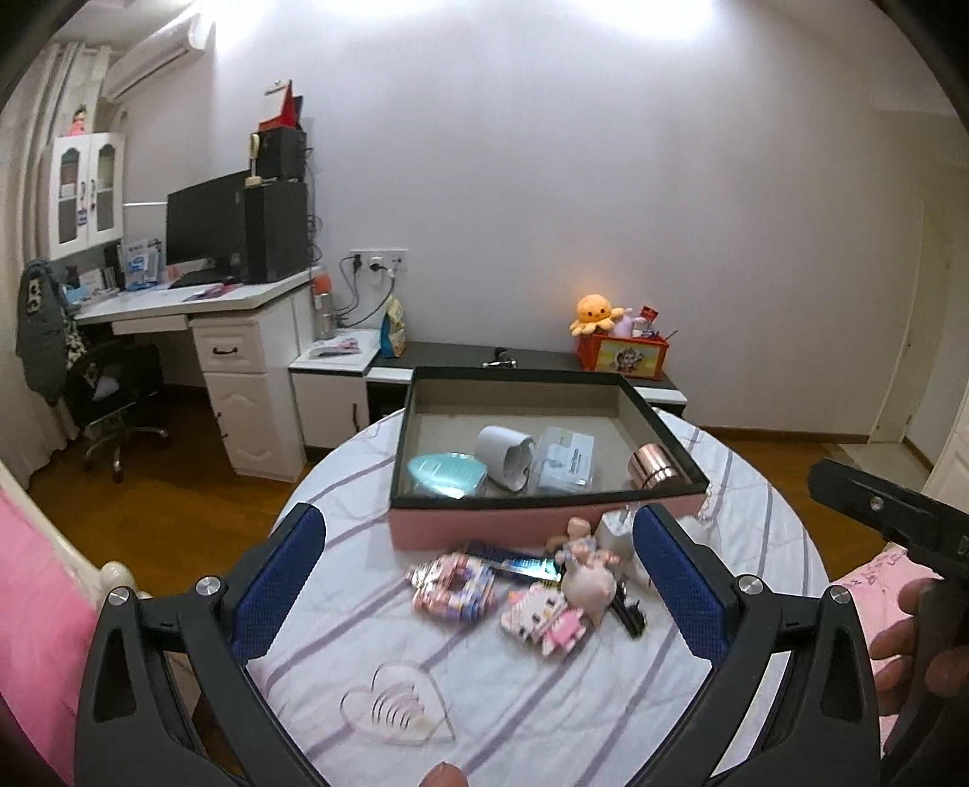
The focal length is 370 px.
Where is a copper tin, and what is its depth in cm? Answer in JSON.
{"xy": [658, 467], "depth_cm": 32.9}
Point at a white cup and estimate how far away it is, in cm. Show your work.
Pixel: (506, 457)
Opposite edges: (474, 448), (530, 466)
Size in pixels = sqrt((530 - 474)^2 + (466 - 448)^2) = 59 px
Actual size: about 5.5 cm
Distance = focal length * actual size / size in pixels = 370 * 5.5 / 59 = 34.5 cm
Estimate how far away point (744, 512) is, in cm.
32.0
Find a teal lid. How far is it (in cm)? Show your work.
Pixel: (446, 476)
Opposite edges: (410, 475), (485, 475)
Size in pixels = 485 - 410 = 75 px
Actual size: about 6.4 cm
Distance = focal length * actual size / size in pixels = 370 * 6.4 / 75 = 31.6 cm
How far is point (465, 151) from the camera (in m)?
1.21
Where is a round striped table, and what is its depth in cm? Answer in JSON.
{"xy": [545, 715], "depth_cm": 16.4}
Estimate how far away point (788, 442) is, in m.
1.74
